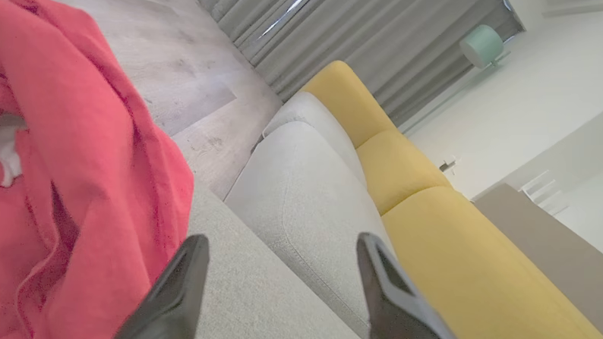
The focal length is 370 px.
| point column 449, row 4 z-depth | 3.4 m |
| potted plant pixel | No potted plant in view |
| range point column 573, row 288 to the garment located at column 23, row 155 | 1.5 m |
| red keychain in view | No |
